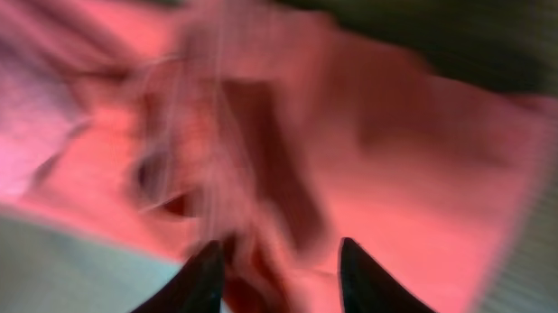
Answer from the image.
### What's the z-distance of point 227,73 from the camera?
0.138m.

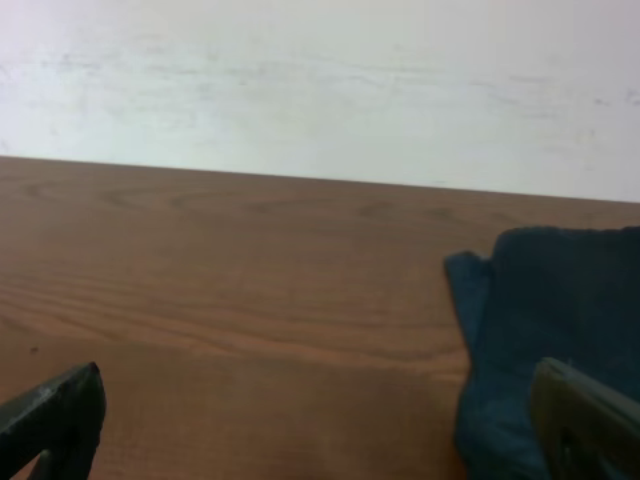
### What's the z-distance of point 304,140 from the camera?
0.587m.

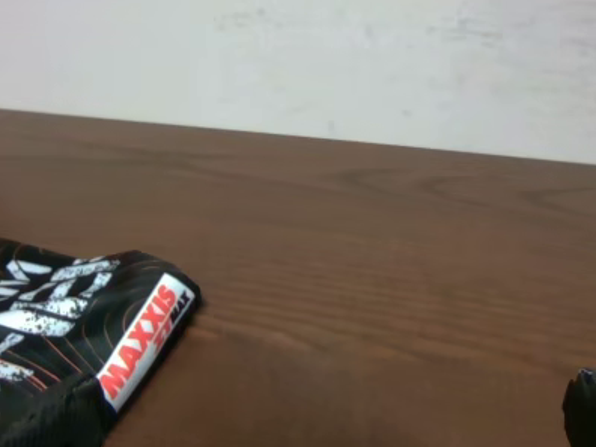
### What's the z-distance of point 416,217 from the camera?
0.467m.

